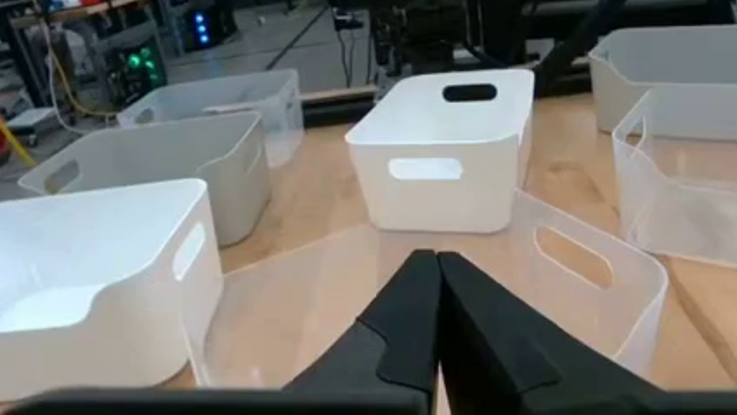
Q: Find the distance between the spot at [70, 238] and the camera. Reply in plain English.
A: It's about 452 mm away.
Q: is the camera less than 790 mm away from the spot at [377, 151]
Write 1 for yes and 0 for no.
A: 1
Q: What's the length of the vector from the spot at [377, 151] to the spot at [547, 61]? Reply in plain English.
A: Best guess: 392 mm.
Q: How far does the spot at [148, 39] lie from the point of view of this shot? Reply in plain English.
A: About 4115 mm.
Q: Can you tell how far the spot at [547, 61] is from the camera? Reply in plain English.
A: 725 mm or so.
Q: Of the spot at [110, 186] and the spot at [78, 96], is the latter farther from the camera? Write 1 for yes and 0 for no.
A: 1
